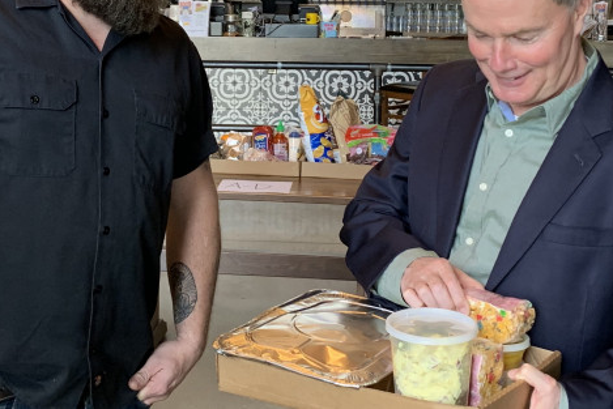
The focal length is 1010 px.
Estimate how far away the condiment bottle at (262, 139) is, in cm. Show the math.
Opposite edges: (265, 125), (265, 153)
Physical size ≈ 11.2 cm
Size in pixels = 153 - 125 = 28 px
Depth = focal length * physical size / size in pixels = 1010 * 11.2 / 28 = 404.0 cm
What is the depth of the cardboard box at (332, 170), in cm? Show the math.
Opposite edges: (300, 166), (370, 169)
Physical size ≈ 26.0 cm
Size in pixels = sqrt((370 - 300)^2 + (169 - 166)^2) = 70 px
Depth = focal length * physical size / size in pixels = 1010 * 26.0 / 70 = 375.1 cm
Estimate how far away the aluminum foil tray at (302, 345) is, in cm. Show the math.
Opposite edges: (231, 330), (391, 373)
Physical size ≈ 23.7 cm
Size in pixels = sqrt((391 - 231)^2 + (373 - 330)^2) = 166 px
Depth = focal length * physical size / size in pixels = 1010 * 23.7 / 166 = 144.2 cm
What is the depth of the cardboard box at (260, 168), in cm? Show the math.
Opposite edges: (211, 166), (300, 169)
Physical size ≈ 33.8 cm
Size in pixels = sqrt((300 - 211)^2 + (169 - 166)^2) = 89 px
Depth = focal length * physical size / size in pixels = 1010 * 33.8 / 89 = 383.6 cm
